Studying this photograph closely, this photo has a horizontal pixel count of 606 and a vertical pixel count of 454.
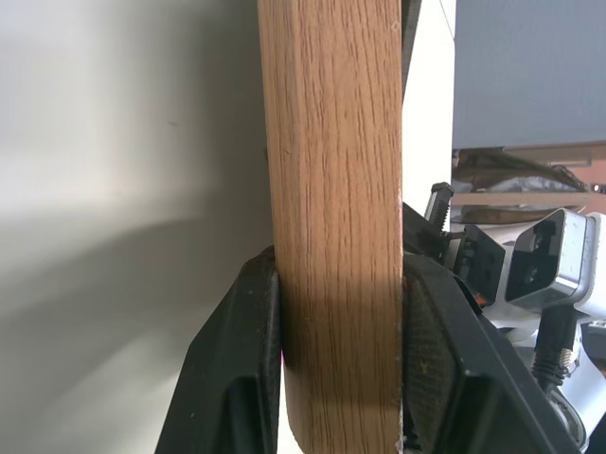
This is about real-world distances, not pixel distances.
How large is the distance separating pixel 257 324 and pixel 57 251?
0.180 ft

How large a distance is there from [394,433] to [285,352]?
0.029m

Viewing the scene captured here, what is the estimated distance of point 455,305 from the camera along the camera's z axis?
66 millimetres

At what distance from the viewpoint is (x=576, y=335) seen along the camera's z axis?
158 mm

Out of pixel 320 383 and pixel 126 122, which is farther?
pixel 126 122

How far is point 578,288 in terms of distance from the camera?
0.486ft

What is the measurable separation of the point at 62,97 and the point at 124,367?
0.070 metres

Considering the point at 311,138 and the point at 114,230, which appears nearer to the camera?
the point at 311,138

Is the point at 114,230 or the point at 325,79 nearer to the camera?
the point at 325,79

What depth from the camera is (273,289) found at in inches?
2.99

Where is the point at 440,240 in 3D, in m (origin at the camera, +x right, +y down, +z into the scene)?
(0.078, 0.007, 0.211)

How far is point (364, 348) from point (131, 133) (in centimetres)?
8.2

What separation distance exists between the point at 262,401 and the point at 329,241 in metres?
0.031

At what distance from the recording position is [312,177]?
0.073m

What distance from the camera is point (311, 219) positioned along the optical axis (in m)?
0.073

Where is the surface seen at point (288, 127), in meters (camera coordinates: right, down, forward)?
(-0.003, -0.020, 0.075)

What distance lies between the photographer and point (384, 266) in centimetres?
7.3

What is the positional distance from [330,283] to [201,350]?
27mm

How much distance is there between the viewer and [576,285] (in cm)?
14.8

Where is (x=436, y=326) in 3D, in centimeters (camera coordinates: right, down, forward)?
(2.2, 1.6, 6.2)

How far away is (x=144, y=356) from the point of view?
0.104 meters
